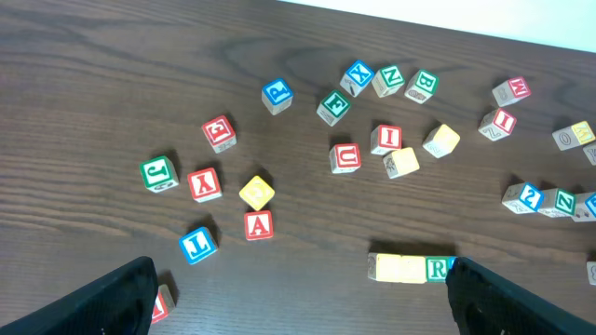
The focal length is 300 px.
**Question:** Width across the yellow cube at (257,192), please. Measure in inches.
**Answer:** 1.2 inches

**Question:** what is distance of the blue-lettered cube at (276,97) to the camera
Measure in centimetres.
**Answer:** 37.5 centimetres

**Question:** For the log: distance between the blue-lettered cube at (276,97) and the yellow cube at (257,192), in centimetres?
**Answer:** 12.0 centimetres

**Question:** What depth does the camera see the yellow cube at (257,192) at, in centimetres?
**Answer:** 34.5 centimetres

